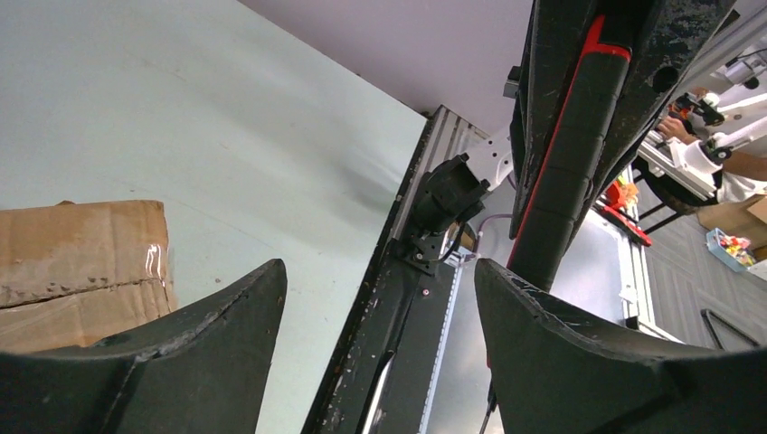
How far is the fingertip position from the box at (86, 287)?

approx. 19.6 centimetres

